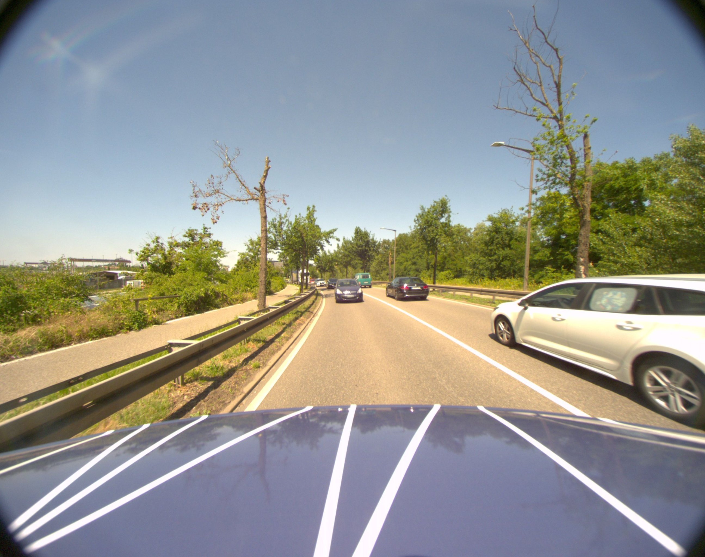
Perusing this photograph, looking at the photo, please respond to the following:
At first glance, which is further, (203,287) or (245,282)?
(245,282)

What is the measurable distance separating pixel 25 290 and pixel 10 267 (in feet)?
2.18

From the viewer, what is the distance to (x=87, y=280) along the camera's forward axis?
7.68 metres

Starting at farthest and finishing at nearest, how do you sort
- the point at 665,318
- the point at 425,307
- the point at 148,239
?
the point at 148,239 > the point at 425,307 > the point at 665,318

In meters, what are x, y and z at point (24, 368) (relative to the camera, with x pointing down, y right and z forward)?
(1.48, -5.57, 4.18)

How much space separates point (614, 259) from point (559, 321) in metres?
15.1

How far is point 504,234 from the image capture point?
100ft

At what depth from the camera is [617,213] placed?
698 inches

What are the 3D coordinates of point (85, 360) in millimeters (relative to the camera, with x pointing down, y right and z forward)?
(1497, -5091, 4701)

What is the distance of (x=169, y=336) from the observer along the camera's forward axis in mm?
6568

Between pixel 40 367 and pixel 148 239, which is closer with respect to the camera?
pixel 40 367

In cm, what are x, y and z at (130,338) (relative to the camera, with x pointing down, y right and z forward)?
(144, -568, 629)

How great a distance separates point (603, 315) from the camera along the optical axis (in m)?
3.51

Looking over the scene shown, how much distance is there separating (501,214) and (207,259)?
107ft

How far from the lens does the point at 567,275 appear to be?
19.8 metres

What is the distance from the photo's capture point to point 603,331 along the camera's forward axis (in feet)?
10.1

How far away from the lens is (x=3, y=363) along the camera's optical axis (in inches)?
162

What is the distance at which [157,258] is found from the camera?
1368 cm

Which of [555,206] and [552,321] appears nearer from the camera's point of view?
[552,321]

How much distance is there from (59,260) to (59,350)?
348 cm

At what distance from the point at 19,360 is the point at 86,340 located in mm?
1074

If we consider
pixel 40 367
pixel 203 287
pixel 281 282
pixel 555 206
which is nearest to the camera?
pixel 40 367

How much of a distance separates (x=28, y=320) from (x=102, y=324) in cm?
111
